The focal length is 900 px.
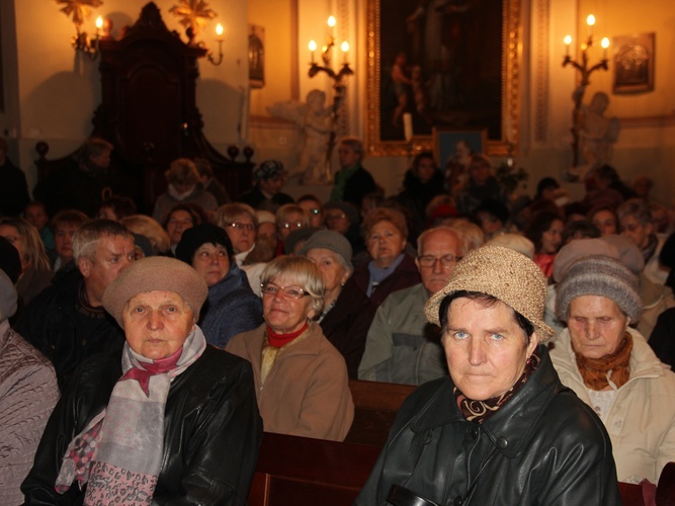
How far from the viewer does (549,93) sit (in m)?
17.6

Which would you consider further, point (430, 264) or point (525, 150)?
point (525, 150)

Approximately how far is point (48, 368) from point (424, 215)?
828 centimetres

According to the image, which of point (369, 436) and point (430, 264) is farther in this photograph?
point (430, 264)

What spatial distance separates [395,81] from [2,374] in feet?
48.1

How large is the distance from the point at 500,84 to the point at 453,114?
1.09m

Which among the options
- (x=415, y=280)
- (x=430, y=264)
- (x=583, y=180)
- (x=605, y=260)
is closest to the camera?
(x=605, y=260)

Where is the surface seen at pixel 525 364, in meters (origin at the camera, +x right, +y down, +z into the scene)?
(0.53, 0.31, 2.52)

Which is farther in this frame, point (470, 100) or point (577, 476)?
point (470, 100)

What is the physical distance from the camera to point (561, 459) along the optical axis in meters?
2.32

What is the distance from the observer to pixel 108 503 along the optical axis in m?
3.07

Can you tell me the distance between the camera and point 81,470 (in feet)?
10.4

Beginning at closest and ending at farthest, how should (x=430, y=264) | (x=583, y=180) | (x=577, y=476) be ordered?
(x=577, y=476)
(x=430, y=264)
(x=583, y=180)

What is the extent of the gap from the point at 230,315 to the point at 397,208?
12.7 ft

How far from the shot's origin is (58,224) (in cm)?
707

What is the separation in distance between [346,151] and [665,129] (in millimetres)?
8240

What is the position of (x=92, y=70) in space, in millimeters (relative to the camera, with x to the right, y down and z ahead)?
(-3241, -2418, 11961)

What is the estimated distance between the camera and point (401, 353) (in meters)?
5.07

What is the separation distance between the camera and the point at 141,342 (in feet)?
10.8

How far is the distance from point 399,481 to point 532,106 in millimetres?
15864

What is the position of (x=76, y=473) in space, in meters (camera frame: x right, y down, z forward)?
(-0.92, 0.77, 3.17)

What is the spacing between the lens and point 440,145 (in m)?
16.1

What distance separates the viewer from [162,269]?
3.35 metres
